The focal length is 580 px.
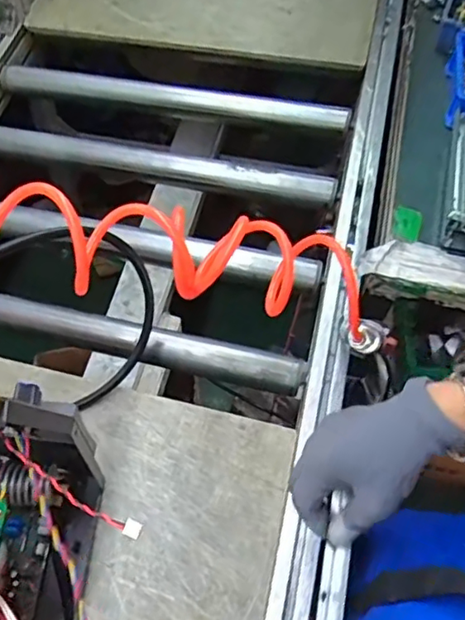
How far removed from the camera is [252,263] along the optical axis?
80.3cm

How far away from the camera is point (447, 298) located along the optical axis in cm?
74.5

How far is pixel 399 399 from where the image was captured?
465 mm

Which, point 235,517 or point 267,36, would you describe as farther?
point 267,36

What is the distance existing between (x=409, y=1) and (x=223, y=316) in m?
0.677

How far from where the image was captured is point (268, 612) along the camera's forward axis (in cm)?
55.9

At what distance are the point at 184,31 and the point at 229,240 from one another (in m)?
0.683

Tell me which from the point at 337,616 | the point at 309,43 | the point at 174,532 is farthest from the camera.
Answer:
the point at 309,43

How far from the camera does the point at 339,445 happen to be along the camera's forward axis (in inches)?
17.95

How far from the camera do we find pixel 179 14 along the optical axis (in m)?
1.047

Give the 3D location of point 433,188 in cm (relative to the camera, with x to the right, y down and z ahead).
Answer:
(25.8, -15.8, 81.7)

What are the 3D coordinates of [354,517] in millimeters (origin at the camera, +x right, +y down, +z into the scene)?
(89, 158, 450)

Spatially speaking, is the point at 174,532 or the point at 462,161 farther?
the point at 462,161

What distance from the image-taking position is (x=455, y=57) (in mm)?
908

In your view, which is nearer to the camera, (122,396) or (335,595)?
(335,595)

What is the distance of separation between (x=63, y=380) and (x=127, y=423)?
9.7cm

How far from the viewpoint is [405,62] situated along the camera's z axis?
97.6cm

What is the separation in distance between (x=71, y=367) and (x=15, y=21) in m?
0.630

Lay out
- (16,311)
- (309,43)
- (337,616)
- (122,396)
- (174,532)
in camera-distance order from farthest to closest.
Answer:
(309,43) → (16,311) → (122,396) → (174,532) → (337,616)

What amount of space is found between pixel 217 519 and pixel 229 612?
0.284ft

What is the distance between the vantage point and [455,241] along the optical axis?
2.488 ft

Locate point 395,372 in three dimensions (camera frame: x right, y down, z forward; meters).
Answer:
(0.279, 0.113, 1.073)

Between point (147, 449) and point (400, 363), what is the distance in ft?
1.922
